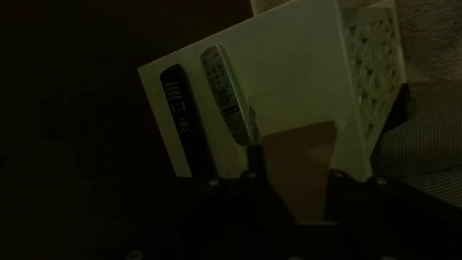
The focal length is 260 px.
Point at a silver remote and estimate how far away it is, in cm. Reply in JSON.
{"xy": [223, 94], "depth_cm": 42.7}
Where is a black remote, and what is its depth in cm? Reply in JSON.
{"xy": [184, 119], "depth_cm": 49.9}
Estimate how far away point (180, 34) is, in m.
0.693
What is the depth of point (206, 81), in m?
0.465
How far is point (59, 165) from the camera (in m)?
0.460
